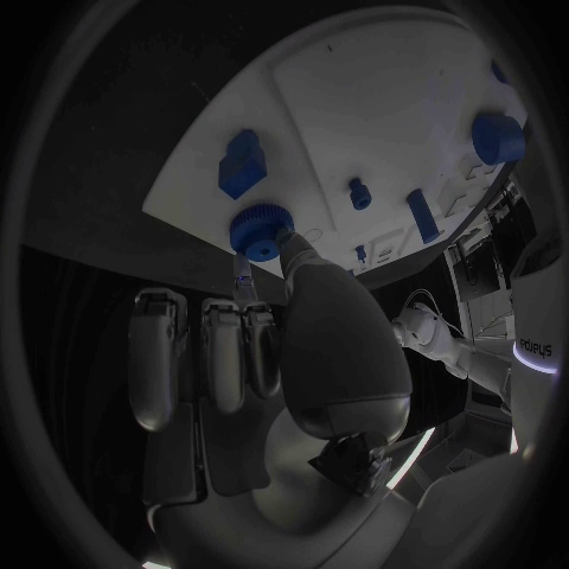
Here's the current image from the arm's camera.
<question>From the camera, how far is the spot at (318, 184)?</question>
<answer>110mm</answer>
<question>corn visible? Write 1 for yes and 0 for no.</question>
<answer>0</answer>
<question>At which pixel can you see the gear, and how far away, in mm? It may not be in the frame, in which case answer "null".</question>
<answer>(261, 225), 122mm</answer>
